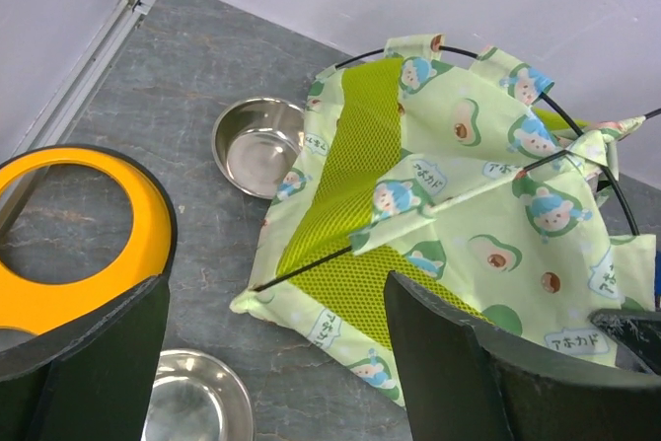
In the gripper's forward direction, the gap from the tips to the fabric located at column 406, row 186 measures 16.9 centimeters.
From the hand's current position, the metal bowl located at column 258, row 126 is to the left.
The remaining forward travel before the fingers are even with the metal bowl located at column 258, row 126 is 36.2 centimeters.
